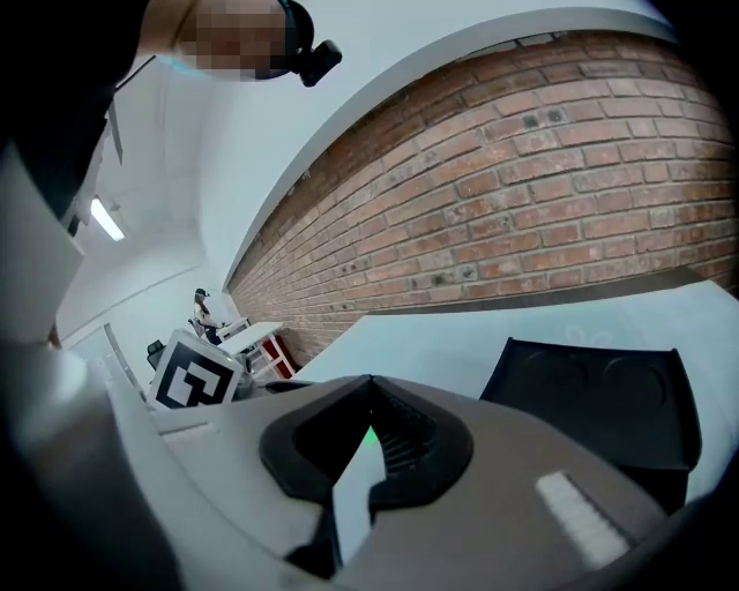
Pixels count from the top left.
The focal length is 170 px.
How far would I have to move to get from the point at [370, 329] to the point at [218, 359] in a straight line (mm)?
528
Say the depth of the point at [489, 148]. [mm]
311
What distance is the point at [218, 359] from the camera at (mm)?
100
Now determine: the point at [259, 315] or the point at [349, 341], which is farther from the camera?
point at [259, 315]
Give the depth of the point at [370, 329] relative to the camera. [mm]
610
